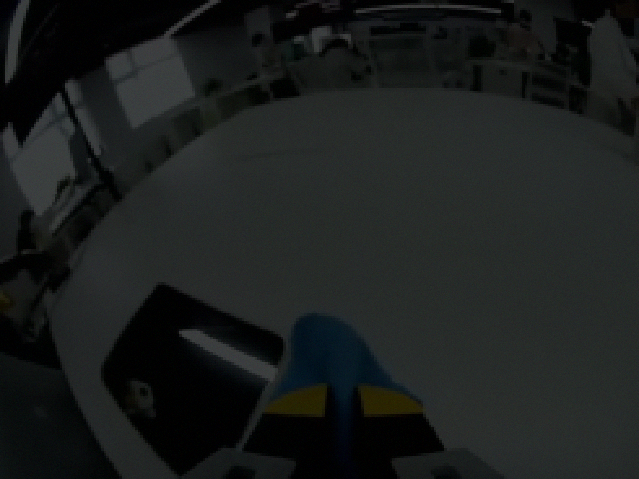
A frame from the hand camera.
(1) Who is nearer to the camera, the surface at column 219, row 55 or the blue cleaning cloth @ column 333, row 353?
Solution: the blue cleaning cloth @ column 333, row 353
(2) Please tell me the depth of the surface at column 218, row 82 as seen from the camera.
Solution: 3.90 m
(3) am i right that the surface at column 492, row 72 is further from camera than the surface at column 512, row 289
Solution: yes
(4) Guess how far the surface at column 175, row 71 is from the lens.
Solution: 4.09 m
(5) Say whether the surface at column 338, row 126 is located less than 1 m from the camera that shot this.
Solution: yes
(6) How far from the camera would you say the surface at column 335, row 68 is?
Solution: 1.94 m
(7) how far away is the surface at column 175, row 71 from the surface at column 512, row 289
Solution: 6.18 m
